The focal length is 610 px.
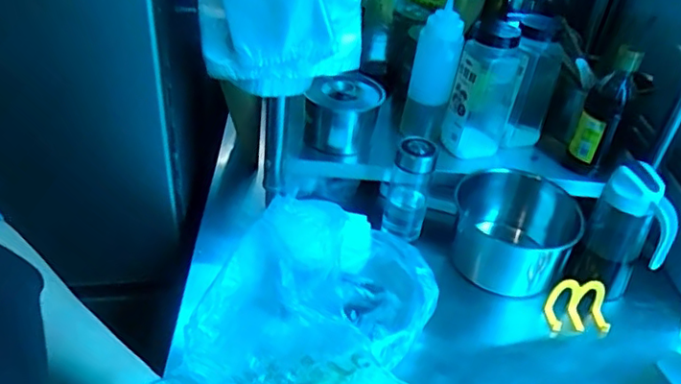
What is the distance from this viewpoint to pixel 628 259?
856 mm

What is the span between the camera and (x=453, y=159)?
926mm

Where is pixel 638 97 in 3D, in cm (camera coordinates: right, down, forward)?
(47.7, -15.1, 97.1)

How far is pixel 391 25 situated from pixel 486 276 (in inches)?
19.11

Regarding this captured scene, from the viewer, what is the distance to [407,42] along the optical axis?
1.051 metres

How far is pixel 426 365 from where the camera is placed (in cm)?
72.5

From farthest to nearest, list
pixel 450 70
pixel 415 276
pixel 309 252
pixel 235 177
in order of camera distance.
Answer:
pixel 235 177 > pixel 450 70 > pixel 415 276 > pixel 309 252

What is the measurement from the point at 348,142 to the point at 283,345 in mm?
391

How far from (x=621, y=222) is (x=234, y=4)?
59.8cm

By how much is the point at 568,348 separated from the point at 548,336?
0.030m

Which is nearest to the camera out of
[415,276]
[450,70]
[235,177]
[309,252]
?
[309,252]

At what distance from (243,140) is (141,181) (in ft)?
0.649

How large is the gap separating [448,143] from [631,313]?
13.80 inches

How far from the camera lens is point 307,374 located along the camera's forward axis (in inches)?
25.72

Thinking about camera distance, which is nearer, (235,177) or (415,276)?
(415,276)

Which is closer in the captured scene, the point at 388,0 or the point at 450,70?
the point at 450,70

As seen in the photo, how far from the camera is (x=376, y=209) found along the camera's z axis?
98.8 cm

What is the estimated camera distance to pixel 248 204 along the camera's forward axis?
1.051m

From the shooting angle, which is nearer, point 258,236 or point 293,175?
point 258,236

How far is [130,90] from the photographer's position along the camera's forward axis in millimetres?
765

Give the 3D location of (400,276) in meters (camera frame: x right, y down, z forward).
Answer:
(0.078, 0.111, 0.792)

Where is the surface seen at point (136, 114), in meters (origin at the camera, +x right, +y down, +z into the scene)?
(-0.264, -0.100, 0.786)

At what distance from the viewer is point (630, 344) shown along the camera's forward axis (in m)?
0.799
